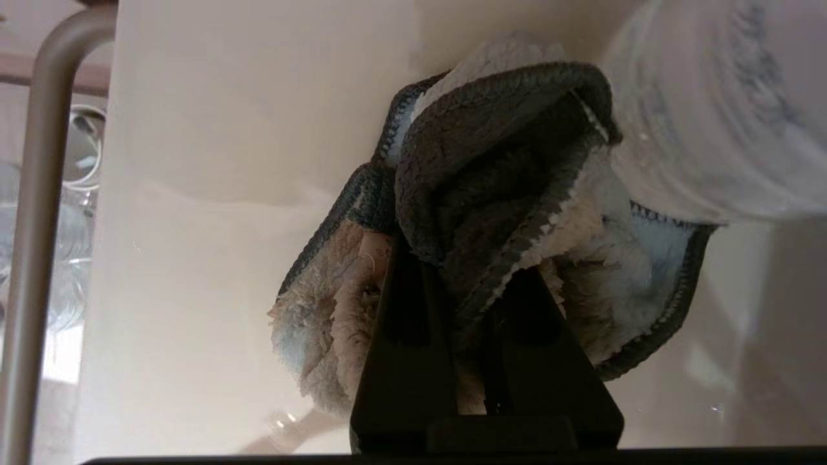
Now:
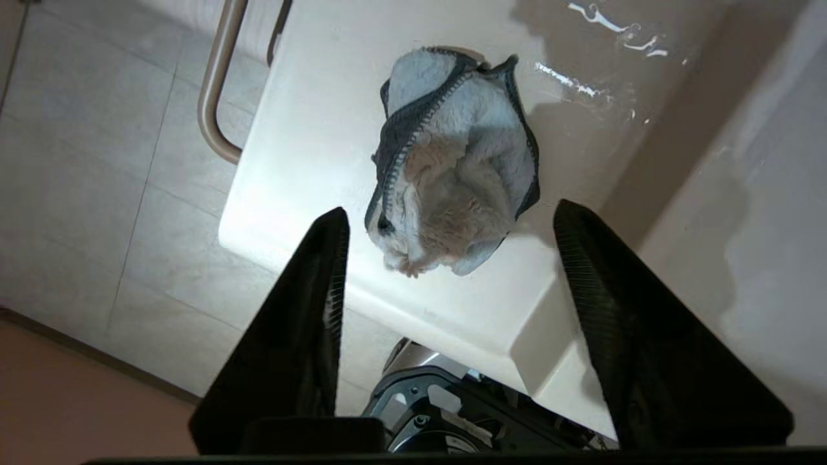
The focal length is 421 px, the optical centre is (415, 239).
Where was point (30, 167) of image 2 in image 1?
out of view
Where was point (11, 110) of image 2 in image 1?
out of view
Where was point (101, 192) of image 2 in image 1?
out of view
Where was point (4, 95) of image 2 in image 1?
out of view
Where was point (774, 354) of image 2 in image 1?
out of view
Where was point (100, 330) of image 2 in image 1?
out of view
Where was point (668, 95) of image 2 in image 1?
out of view
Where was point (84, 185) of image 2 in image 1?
out of view
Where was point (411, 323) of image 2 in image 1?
out of view
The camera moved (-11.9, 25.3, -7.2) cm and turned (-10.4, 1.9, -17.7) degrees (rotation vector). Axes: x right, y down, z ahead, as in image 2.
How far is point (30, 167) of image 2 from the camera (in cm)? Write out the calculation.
In image 1: out of view, so can't triangulate
Depth by eye ≈ 121.8 cm
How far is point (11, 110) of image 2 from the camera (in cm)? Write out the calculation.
In image 1: out of view, so can't triangulate
Depth by eye ≈ 117.9 cm
